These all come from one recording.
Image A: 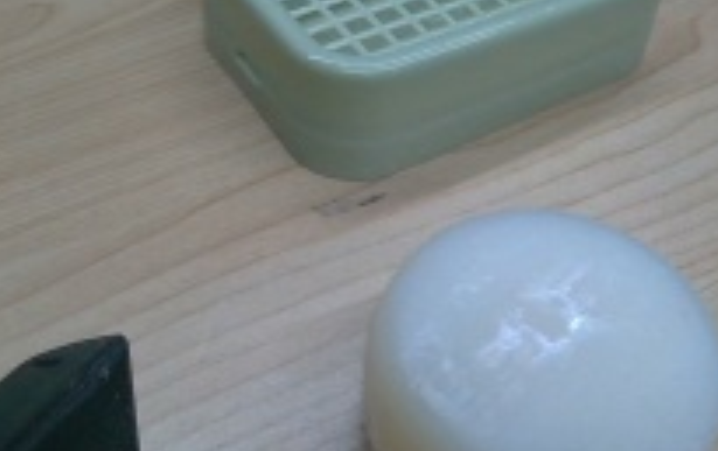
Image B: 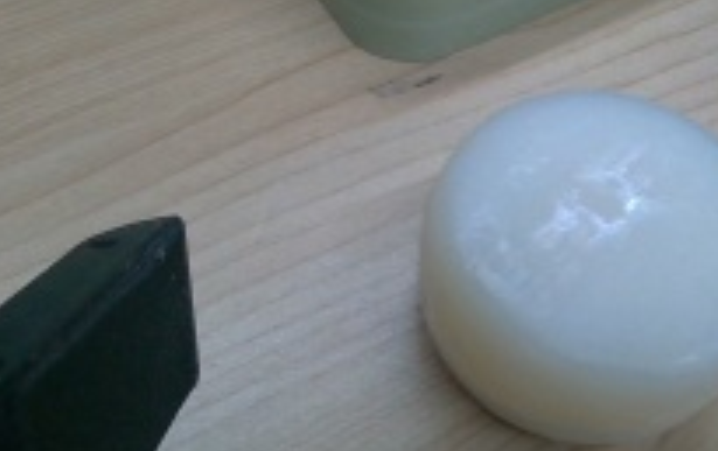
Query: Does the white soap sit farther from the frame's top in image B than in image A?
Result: no
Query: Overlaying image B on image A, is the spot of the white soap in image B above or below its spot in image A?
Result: above
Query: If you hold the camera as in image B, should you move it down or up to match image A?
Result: up
